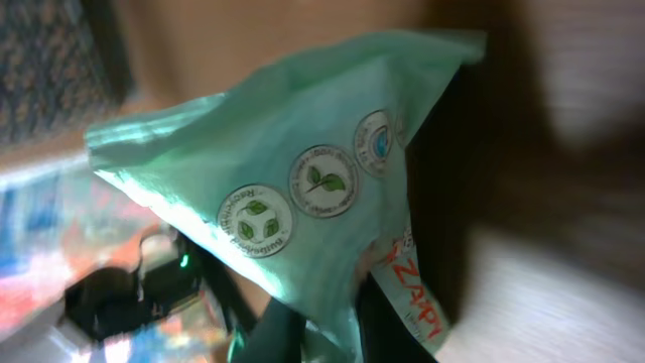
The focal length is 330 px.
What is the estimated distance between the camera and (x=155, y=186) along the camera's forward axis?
0.280 feet

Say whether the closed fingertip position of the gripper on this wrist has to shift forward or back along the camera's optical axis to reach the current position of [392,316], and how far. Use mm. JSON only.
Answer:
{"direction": "back", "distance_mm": 28}

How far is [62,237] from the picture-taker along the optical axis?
2.919 ft

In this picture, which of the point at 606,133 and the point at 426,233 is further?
the point at 426,233

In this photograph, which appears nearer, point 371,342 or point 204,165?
point 371,342

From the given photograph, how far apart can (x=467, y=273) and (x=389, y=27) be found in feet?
0.25

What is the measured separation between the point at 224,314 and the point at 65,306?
18.9cm

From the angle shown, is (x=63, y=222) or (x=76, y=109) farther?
(x=63, y=222)

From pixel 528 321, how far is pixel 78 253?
1145 millimetres

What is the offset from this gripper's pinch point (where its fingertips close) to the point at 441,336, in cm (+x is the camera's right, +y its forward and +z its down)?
(4.3, 1.9, 2.0)

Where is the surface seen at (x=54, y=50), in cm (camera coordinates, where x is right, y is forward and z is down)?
(-33.6, 41.1, -16.4)

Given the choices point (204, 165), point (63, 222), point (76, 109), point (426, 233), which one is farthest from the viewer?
point (63, 222)

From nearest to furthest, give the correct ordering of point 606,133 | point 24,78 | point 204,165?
point 606,133 < point 204,165 < point 24,78

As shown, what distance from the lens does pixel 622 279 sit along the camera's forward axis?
0.218ft

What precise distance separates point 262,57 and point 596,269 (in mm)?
145

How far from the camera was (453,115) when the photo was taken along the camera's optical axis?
0.280ft

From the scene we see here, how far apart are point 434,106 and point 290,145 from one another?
0.135 ft

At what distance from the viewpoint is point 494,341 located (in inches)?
3.90

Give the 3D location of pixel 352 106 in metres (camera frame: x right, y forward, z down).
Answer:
(0.008, 0.081, -0.018)

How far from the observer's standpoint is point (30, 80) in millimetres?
410

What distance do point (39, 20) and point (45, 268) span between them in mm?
797

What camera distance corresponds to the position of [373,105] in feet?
0.26

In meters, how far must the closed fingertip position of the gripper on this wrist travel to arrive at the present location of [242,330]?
0.35

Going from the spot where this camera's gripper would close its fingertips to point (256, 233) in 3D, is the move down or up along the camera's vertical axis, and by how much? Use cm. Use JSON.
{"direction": "up", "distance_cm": 2.2}

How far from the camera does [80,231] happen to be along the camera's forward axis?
2.985 feet

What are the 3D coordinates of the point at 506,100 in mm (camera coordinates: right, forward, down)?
(42, 73, -18)

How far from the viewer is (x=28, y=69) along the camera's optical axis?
0.40 meters
